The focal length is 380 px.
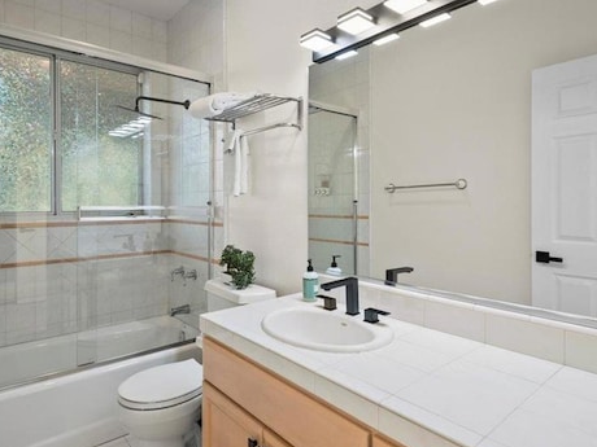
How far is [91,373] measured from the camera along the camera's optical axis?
6.74 feet

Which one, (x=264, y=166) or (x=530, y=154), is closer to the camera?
(x=530, y=154)

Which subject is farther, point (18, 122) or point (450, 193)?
point (18, 122)

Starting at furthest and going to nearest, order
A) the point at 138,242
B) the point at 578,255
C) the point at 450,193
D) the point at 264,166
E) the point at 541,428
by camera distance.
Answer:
the point at 138,242 → the point at 264,166 → the point at 450,193 → the point at 578,255 → the point at 541,428

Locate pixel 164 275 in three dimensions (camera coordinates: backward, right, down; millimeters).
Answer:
(-2682, -972, 371)

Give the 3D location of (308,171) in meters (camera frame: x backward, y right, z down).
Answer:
(-1.85, 0.05, -0.26)

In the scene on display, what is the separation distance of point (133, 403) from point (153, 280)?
1157 mm

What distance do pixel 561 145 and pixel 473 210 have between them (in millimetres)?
300

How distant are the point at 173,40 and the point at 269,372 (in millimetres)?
2954

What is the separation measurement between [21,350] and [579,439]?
2.73 metres

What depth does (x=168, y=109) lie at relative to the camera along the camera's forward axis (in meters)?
2.60

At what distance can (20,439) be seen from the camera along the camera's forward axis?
5.92ft

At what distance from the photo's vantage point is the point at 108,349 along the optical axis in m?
2.30

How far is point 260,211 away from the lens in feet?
7.14

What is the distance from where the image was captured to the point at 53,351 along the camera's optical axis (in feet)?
7.43

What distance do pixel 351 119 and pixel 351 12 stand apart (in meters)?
0.42

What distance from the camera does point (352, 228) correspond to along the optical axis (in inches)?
65.2

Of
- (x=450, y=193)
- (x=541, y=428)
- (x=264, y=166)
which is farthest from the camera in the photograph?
(x=264, y=166)

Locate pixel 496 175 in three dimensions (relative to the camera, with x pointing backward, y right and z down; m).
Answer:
(-1.19, 0.61, -0.15)

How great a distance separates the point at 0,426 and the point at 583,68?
2.69 m

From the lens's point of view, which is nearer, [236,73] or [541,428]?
[541,428]

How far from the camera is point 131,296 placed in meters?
2.58

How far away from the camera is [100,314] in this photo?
246 centimetres
